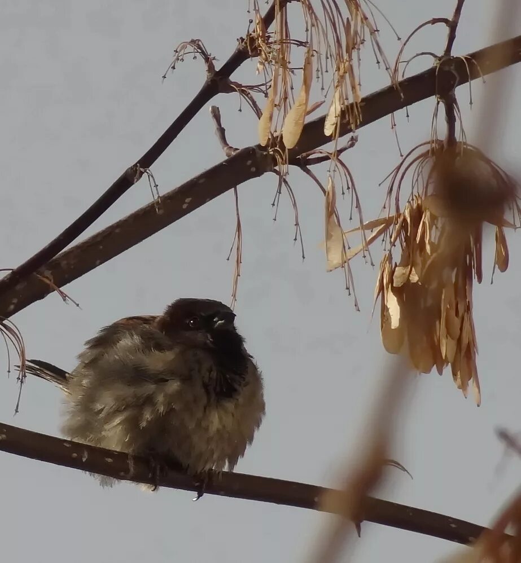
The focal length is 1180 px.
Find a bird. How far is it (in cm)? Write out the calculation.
Location: (165, 389)
Endpoints: (26, 370), (263, 392)
Apparent span = sqrt((263 - 26)^2 + (392 - 370)^2) = 238 px
Actual span: about 9.5 cm
Depth = focal length * actual span / apparent span = 1180 * 9.5 / 238 = 47.1 cm
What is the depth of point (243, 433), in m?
0.48
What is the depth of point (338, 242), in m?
0.34
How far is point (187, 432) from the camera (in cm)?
45.9
